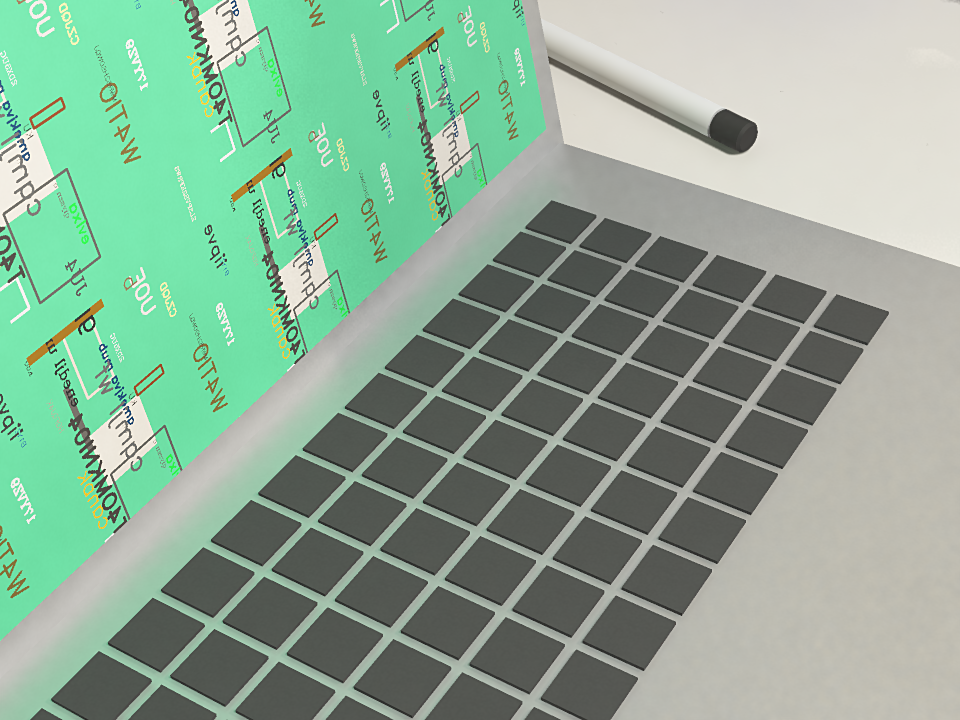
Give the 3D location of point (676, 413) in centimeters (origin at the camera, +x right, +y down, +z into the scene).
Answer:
(5.2, 1.4, 43.9)

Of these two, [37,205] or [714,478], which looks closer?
[37,205]

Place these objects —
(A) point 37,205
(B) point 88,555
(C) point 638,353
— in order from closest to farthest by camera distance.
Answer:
1. (A) point 37,205
2. (B) point 88,555
3. (C) point 638,353

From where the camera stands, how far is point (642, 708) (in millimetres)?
367

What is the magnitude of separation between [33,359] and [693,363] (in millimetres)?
180

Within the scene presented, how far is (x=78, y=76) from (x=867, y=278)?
0.776 ft

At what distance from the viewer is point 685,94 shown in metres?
0.56

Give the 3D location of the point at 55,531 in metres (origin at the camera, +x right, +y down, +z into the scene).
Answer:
(-0.099, 0.040, 0.384)

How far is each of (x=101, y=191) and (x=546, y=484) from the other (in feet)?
0.43

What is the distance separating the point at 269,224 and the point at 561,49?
0.20m

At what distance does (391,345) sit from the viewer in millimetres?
465

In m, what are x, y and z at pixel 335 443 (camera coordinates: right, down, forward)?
(-0.038, 0.022, 0.434)

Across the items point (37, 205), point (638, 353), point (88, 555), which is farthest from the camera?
point (638, 353)

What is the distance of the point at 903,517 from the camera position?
1.341 feet

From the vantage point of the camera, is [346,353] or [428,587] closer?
[428,587]

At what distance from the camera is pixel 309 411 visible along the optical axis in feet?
1.46

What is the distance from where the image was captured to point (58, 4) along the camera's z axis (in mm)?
358

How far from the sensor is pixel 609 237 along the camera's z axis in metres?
0.50

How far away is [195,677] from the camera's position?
0.38m

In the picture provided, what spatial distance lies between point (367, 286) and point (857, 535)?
0.15 metres

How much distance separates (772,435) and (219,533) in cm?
14.5

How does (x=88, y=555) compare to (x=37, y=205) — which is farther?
(x=88, y=555)

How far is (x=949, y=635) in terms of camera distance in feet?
1.25
